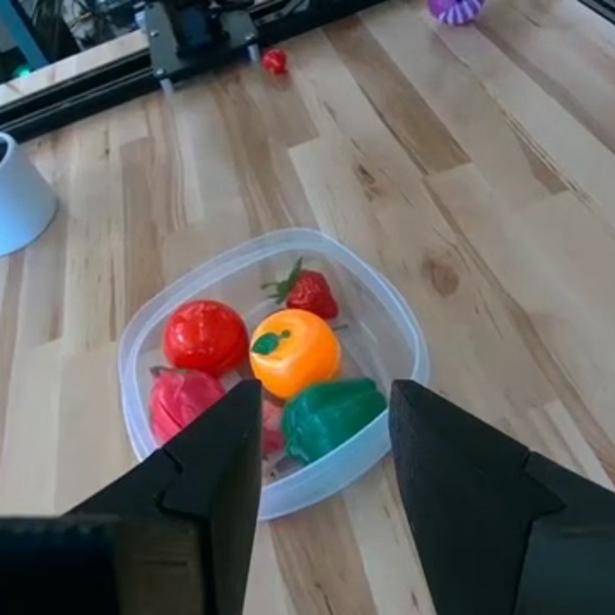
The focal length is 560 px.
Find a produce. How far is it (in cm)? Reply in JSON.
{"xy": [294, 349], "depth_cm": 29.3}
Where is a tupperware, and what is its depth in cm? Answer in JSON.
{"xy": [393, 333], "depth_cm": 35.6}
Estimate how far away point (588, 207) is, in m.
0.377
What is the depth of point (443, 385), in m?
0.327
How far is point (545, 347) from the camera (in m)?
0.324
